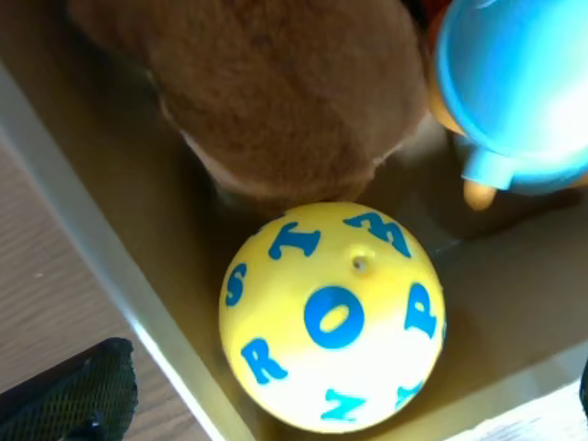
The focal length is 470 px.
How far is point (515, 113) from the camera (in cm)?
11.7
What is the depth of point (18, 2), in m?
0.114
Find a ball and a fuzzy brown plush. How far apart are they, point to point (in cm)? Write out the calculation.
Ball: pixel (335, 326), depth ≈ 10.8 cm
Fuzzy brown plush: pixel (267, 28), depth ≈ 11.3 cm
Gap across the image ≈ 7.3 cm
Depth gap = 11.3 - 10.8 = 0.5 cm
Distance = √(gap across the image² + depth gap²) = √(7.3² + 0.5²) = 7.3 cm
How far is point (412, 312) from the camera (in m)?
0.114
